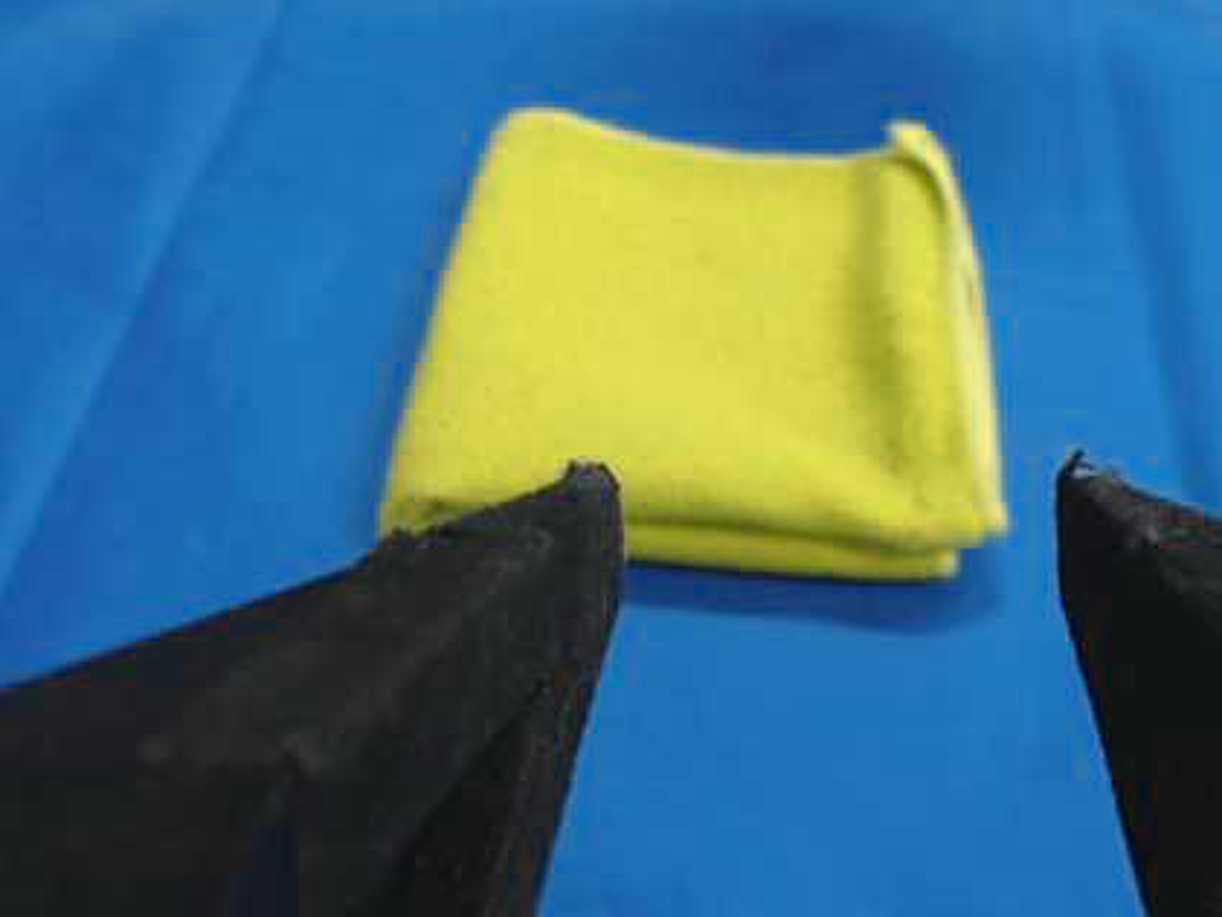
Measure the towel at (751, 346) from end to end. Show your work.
Actual size ≈ 14.3 cm
Edges: (429, 333), (989, 356)
Size in pixels = √((989 - 429)² + (356 - 333)²) = 560 px
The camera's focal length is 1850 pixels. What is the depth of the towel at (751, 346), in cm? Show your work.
Depth = focal length × actual size / size in pixels = 1850 × 14.3 / 560 = 47.2 cm
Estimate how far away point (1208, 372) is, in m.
0.515
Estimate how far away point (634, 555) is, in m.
0.450
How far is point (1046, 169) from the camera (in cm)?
57.8
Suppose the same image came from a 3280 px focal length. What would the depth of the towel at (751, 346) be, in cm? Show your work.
Depth = focal length × actual size / size in pixels = 3280 × 14.3 / 560 = 83.8 cm
